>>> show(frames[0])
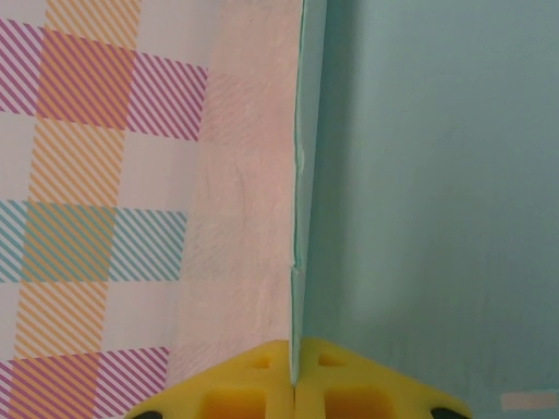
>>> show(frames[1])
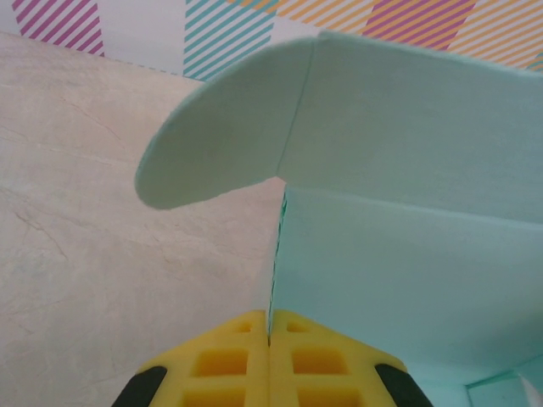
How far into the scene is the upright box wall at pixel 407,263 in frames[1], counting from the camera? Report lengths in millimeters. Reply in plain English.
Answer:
Maybe 116 mm.
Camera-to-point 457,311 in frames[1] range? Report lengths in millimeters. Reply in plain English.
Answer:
Roughly 137 mm from the viewpoint.
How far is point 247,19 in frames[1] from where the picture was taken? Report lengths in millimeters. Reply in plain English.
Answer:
It's 326 mm away.
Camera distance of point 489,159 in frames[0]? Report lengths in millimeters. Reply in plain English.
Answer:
It's roughly 107 mm from the lens.
